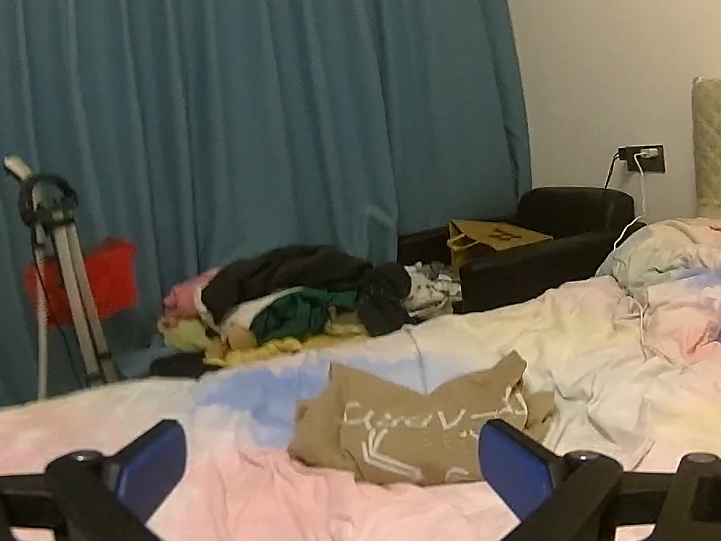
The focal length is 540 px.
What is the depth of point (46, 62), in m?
1.681
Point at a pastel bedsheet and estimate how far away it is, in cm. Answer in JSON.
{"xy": [666, 374], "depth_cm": 61.4}
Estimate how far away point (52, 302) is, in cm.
146.7
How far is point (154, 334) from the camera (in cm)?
187.7
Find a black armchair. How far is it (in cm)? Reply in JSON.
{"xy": [580, 213], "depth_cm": 176.3}
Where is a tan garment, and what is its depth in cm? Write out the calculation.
Position in the image: (370, 426)
Opposite edges: (296, 429), (551, 414)
Apparent size = √((551 - 296)² + (429 - 414)²) = 255 px
Real size ≈ 30.1 cm
Distance from the camera = focal length · real size / apparent size = 540 · 30.1 / 255 = 63.7 cm
